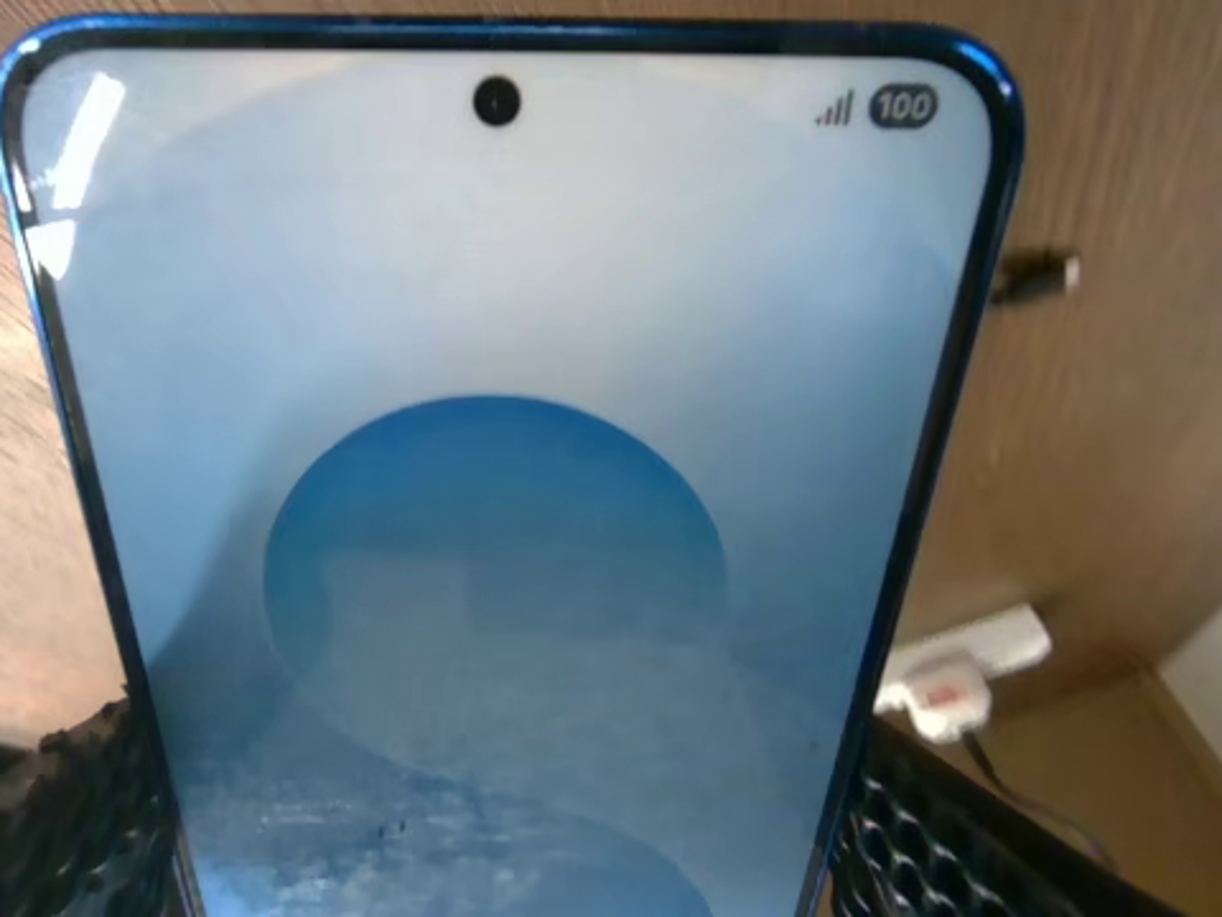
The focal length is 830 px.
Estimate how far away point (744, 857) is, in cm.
9.6
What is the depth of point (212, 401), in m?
0.073
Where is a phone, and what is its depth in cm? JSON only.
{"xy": [510, 291], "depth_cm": 6.8}
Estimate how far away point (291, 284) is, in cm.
6.8
